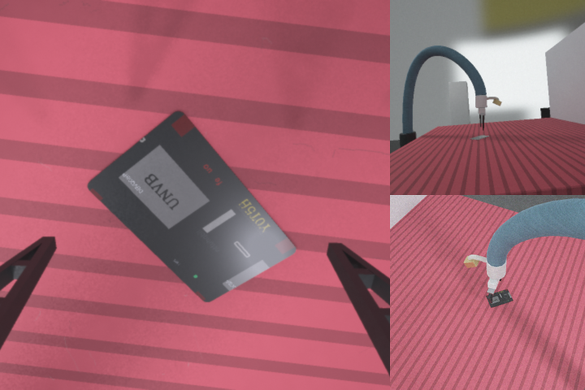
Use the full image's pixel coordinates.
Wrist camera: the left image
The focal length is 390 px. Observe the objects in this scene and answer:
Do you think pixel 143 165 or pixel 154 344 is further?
pixel 154 344

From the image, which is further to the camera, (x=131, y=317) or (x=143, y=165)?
(x=131, y=317)

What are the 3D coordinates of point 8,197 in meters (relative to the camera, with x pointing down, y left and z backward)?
(0.001, 0.084, -0.170)

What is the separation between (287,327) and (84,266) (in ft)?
0.358

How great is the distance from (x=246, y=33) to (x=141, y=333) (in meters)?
0.157

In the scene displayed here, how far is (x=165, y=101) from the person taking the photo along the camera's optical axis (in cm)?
14.9

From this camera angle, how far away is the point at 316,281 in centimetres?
19.0

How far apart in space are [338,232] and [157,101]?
0.099m

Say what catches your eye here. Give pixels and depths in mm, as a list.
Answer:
- card [191,209]: 171 mm

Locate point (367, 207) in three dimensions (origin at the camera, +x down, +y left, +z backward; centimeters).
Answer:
(0.5, -7.4, -17.0)

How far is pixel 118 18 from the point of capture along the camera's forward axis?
0.136 m

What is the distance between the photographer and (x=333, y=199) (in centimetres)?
16.9

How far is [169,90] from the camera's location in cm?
14.7

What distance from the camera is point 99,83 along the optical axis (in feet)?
0.479

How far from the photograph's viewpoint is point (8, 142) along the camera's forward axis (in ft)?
0.517

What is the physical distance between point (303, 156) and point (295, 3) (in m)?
0.057

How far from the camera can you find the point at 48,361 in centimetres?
22.0
